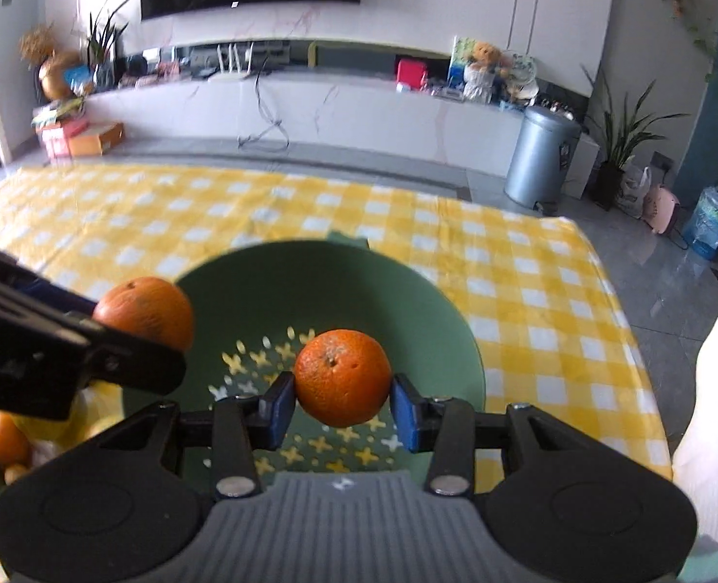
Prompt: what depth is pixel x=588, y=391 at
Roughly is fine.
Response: About 27 centimeters from the camera.

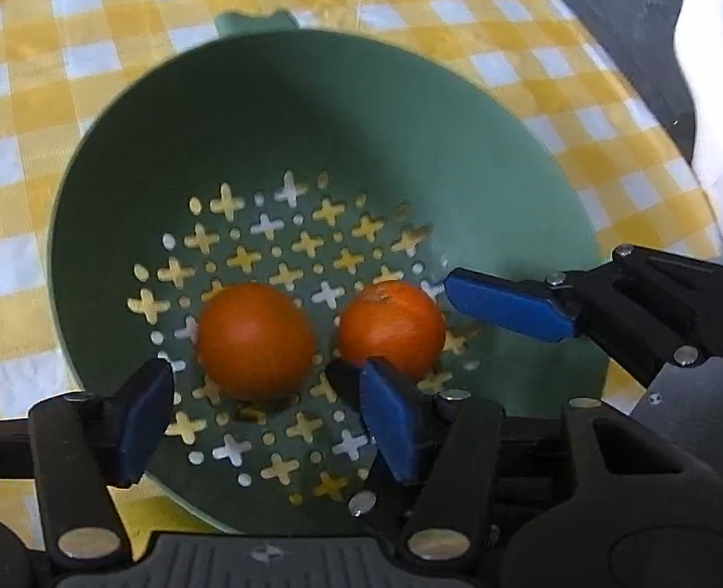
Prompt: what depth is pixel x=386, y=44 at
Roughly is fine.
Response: About 23 centimeters from the camera.

